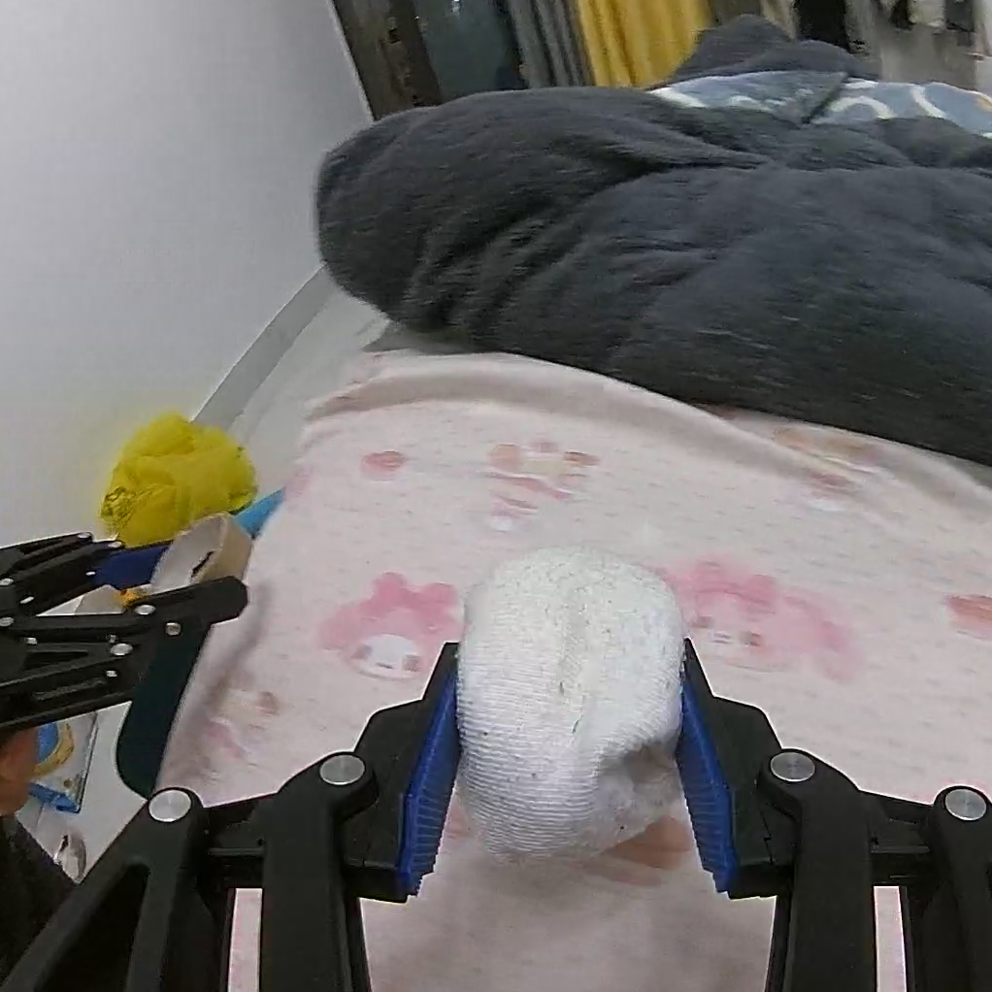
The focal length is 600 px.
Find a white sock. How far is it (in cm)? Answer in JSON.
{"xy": [570, 649], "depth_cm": 10.8}
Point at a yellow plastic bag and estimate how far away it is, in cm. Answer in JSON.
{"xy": [177, 474], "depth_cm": 95.2}
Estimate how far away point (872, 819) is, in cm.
6.6
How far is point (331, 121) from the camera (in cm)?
168.9
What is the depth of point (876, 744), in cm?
15.8
